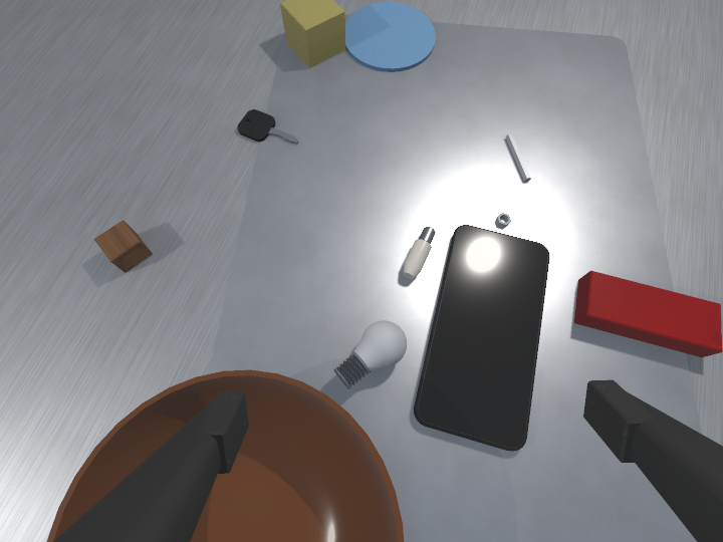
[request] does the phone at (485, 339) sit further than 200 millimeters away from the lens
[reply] yes
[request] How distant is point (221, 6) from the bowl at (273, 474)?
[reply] Close to 42.2 centimeters.
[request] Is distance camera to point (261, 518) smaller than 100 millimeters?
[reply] no
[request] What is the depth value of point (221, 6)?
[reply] Depth: 42.3 centimeters.
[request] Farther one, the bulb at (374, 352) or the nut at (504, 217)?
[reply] My answer is the nut.
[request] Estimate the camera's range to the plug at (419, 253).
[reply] The depth is 31.0 centimeters.
